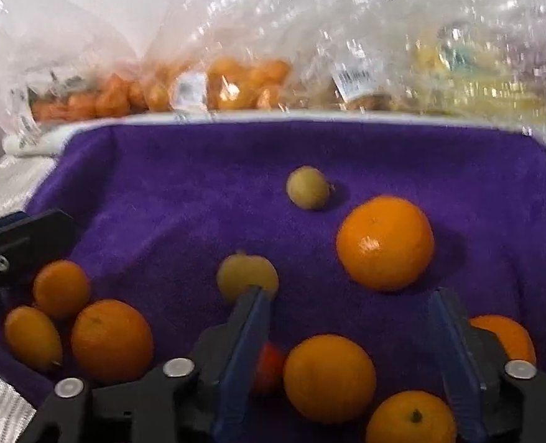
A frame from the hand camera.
### How far off is the spot at pixel column 122, row 346 from whoever took this picture in millimeters?
Approximately 156 mm.

### How far off is the spot at pixel column 124, row 365 from whoever took this picture in millimeters?
Approximately 154 mm.

### How far off is the spot at pixel column 321, row 384 from whoever took this picture in millimeters?
Approximately 126 mm.

### How far off is the spot at pixel column 356, row 228 from whoever took this picture in millimeters?
Approximately 167 mm.

### How far off is the spot at pixel column 367, row 196 from whoever took this picture in millimeters?
Approximately 225 mm.

### How far off is the spot at pixel column 101, row 324 from whoever took this picture in millimeters?
Approximately 159 mm.

### distance camera the spot at pixel column 242, row 381
Give it in millimeters.
Approximately 85 mm.

### I need the actual distance from the spot at pixel column 122, row 346 to the spot at pixel column 367, row 196, not the on-screen one. Give it in millimeters.
Approximately 159 mm.

